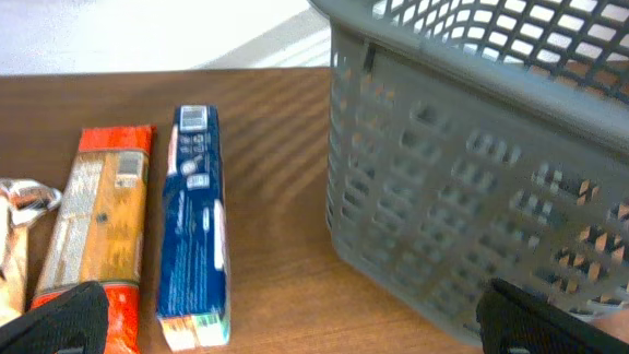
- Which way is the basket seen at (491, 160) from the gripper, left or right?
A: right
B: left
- A
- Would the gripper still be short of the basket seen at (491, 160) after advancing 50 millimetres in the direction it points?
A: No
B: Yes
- B
